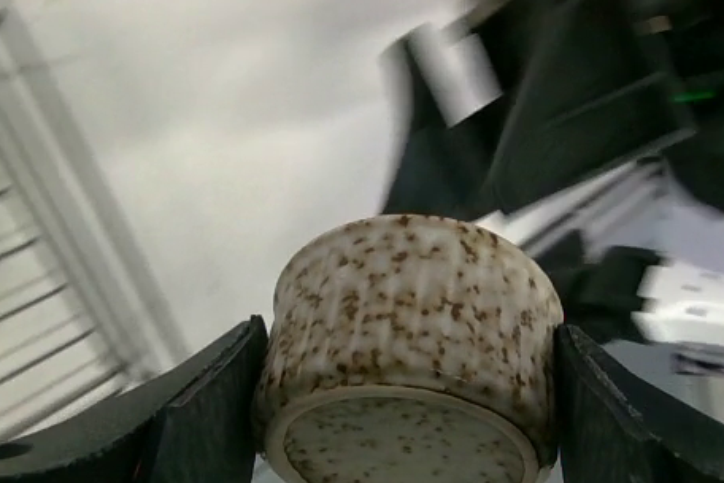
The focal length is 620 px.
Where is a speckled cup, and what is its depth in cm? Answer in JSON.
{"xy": [402, 409], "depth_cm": 11.8}
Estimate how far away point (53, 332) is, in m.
0.37
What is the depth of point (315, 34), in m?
0.48
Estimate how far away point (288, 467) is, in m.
0.13
